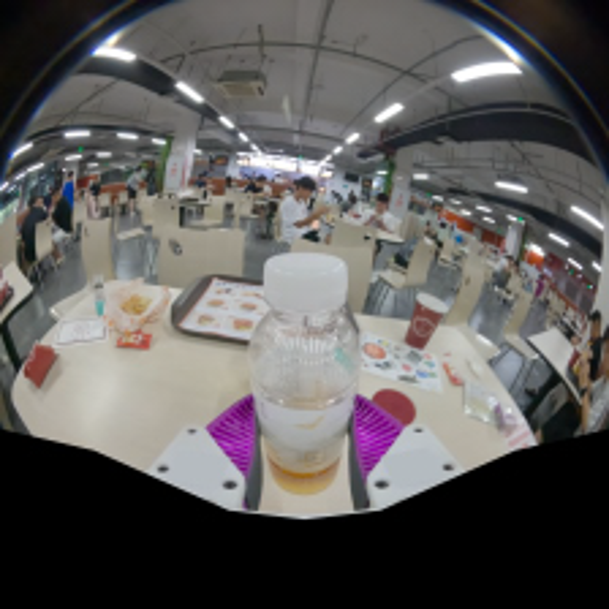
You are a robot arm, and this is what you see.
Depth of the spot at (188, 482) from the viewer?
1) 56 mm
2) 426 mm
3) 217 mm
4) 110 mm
1) 56 mm
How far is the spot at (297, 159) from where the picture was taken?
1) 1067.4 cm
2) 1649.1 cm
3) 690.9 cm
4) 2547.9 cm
3) 690.9 cm
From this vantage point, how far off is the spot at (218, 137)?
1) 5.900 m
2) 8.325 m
1) 5.900 m
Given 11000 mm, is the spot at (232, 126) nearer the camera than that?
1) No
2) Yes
2) Yes
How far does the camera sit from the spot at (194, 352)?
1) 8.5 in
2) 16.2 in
2) 16.2 in
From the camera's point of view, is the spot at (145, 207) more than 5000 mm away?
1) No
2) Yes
1) No
